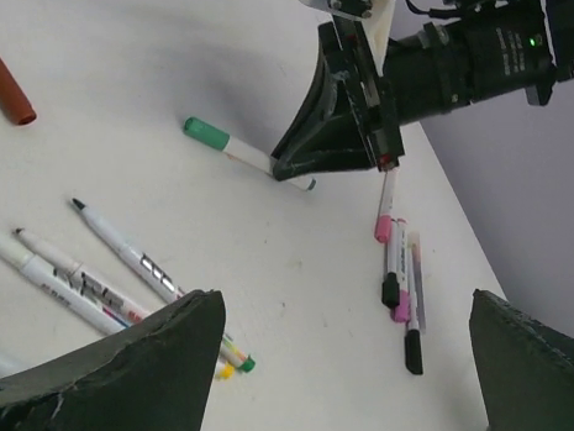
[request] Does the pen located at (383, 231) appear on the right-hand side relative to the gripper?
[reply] yes
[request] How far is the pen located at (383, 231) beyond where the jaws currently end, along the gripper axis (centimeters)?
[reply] 23.5 cm
